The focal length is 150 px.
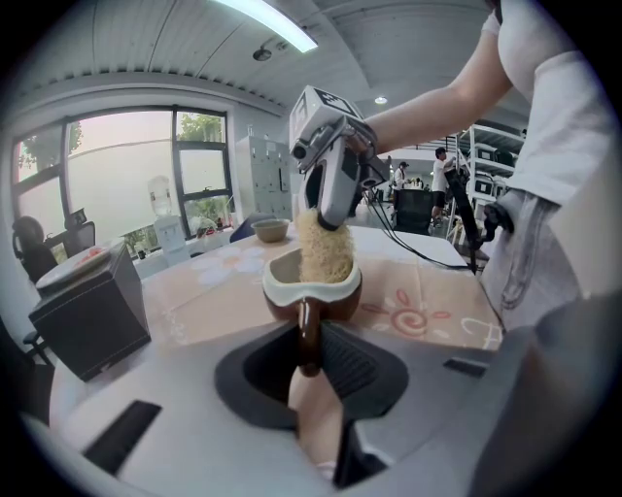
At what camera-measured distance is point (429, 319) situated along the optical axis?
133 mm

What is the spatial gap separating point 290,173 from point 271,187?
55.8 centimetres

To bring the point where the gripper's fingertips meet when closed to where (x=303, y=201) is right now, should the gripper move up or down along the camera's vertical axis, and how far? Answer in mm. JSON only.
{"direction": "up", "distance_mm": 112}

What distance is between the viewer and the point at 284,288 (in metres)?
0.119

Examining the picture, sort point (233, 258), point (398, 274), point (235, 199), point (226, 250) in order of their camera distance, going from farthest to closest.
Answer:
point (235, 199) → point (226, 250) → point (233, 258) → point (398, 274)

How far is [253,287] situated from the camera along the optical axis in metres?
0.216

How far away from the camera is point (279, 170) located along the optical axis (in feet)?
7.779

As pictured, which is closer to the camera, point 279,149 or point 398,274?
point 398,274

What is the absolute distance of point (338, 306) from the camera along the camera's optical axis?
11.4 cm

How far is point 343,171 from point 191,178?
2.709 m

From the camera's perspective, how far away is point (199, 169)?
1.874 metres

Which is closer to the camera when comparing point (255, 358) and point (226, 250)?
point (255, 358)

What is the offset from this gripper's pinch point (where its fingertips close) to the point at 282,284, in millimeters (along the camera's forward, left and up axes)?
(11, 30, 22)

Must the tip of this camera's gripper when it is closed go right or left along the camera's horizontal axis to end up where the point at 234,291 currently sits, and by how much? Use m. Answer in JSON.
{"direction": "left", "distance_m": 0.121}

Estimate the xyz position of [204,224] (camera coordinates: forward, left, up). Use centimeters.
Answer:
(200.5, 162.4, 36.6)

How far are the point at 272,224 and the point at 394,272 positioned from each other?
0.361 m

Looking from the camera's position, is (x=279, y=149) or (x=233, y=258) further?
(x=279, y=149)

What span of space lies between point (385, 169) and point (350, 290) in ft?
0.594

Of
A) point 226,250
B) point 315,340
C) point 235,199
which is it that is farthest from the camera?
point 235,199

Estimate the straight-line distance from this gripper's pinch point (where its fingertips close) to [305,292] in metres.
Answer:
0.021

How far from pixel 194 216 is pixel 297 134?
258.5 centimetres

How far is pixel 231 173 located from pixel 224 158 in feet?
0.992

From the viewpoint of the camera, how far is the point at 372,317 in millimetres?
151

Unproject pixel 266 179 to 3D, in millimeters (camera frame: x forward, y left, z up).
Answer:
(2203, 675, 1121)

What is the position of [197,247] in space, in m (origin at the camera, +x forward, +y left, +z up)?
(1.782, 1.557, 0.014)

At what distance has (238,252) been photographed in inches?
13.73

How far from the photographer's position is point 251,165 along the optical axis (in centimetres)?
193.8
